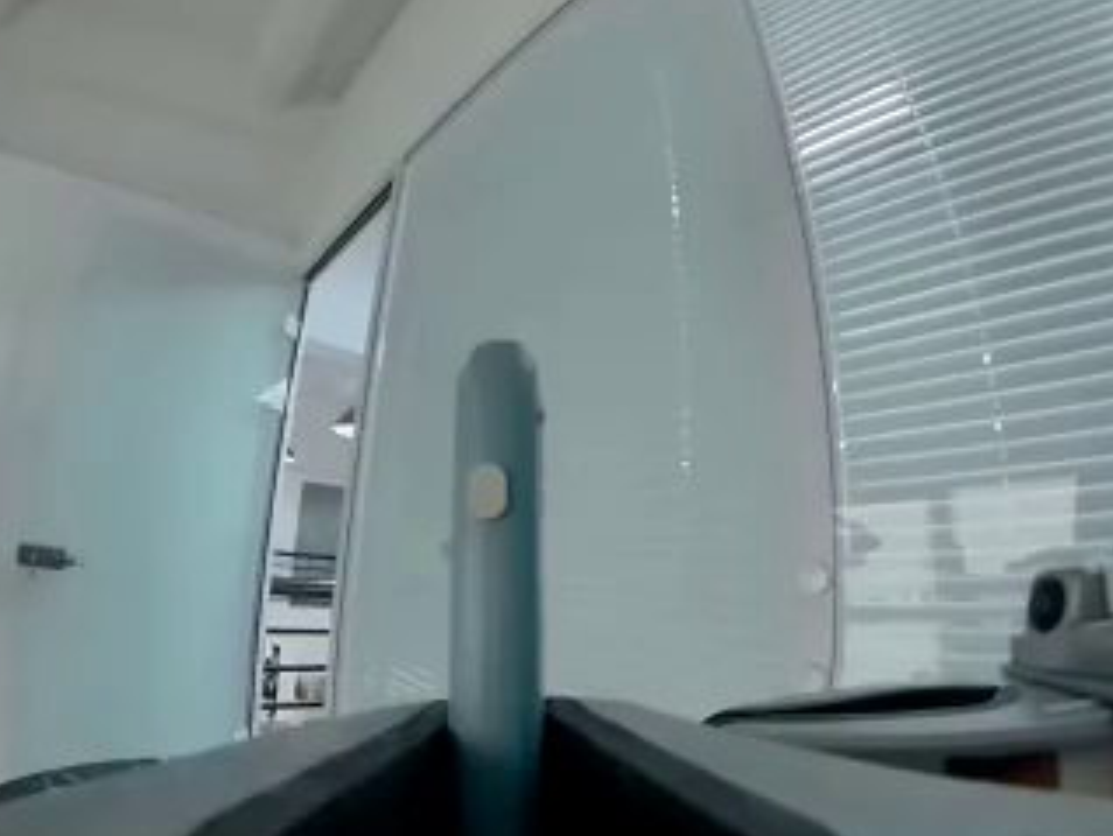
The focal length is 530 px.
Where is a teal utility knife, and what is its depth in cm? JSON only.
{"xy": [495, 585], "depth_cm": 9.4}
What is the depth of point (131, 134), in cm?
188.0
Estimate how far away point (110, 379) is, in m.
1.755
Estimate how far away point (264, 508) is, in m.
2.097
